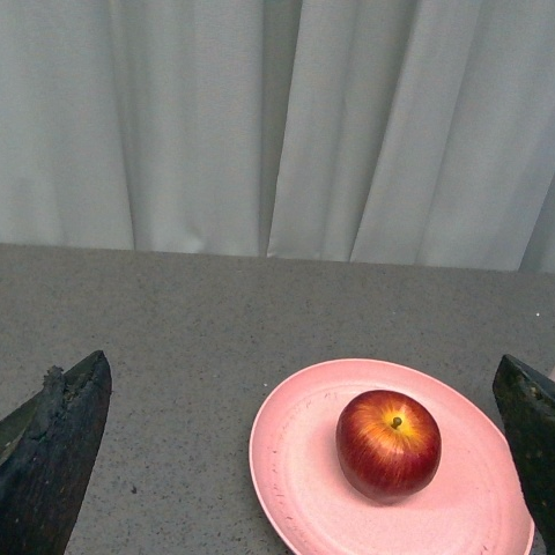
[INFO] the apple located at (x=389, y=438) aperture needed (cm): 8
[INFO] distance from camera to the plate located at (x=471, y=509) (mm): 368
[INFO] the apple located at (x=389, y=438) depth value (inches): 13
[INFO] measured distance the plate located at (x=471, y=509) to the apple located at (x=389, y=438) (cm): 11
